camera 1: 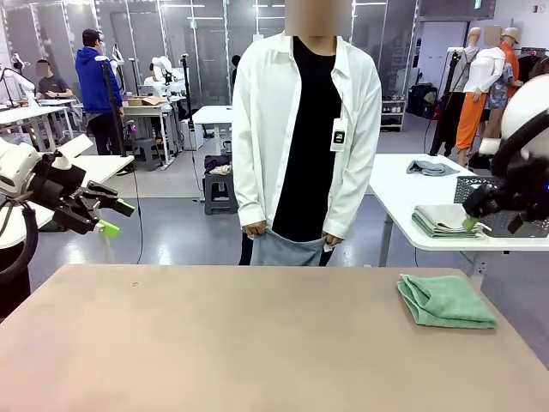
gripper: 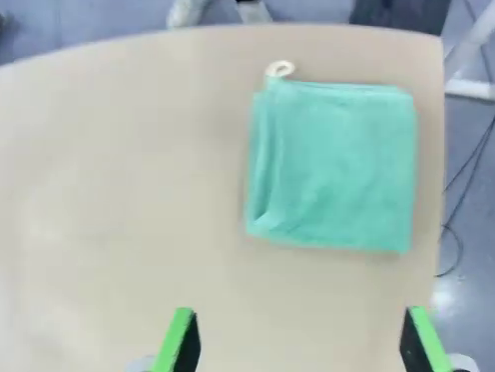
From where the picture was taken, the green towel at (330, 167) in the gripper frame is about 36.0 centimeters away.
